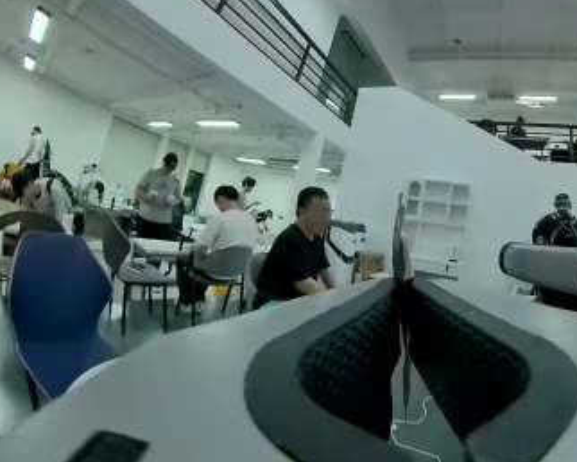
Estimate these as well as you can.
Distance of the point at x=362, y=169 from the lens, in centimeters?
Close to 458.5 centimeters.

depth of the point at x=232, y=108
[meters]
I'd say 4.729 meters.

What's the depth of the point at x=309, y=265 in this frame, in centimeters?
183.1 centimeters.

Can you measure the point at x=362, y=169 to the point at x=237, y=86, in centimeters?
I get 253.4 centimeters.

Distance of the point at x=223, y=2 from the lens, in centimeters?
It's 252.5 centimeters away.

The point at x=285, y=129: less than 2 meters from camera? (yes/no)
No

